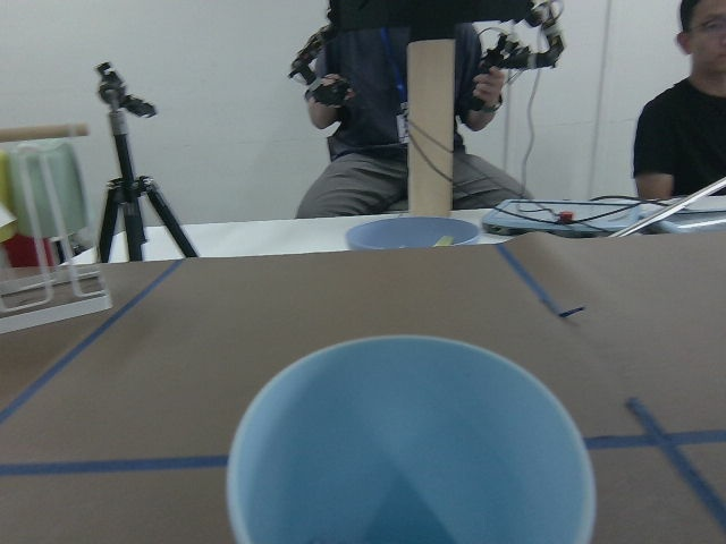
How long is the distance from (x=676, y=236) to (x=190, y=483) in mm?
637

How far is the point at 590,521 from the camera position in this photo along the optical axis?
5.11 inches

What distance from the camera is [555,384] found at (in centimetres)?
34.9

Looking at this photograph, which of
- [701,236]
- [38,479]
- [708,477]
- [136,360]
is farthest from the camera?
[701,236]

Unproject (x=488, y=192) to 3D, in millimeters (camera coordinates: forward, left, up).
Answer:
(1440, -340, 227)

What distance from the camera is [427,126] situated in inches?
47.04

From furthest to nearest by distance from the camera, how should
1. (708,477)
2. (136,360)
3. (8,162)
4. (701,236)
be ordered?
(701,236) > (8,162) > (136,360) > (708,477)

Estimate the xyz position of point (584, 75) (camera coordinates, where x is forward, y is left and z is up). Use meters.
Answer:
(2.389, -1.002, 0.906)

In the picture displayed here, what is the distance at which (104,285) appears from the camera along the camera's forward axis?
1.899 feet

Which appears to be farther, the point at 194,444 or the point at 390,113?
the point at 390,113

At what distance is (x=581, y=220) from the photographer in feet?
3.391

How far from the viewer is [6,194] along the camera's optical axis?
50.6cm

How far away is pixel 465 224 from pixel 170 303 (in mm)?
459

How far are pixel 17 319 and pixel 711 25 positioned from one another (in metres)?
1.678

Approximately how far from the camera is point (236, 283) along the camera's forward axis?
0.578m

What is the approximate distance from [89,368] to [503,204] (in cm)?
101.8

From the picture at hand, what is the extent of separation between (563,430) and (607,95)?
264.2 centimetres

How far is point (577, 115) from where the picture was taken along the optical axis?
2440mm

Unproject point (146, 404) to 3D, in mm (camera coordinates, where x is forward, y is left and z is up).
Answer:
(353, 145, -87)

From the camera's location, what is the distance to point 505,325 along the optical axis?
438 millimetres

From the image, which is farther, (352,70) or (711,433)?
(352,70)

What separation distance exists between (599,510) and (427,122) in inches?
41.42

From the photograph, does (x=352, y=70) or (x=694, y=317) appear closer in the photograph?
(x=694, y=317)
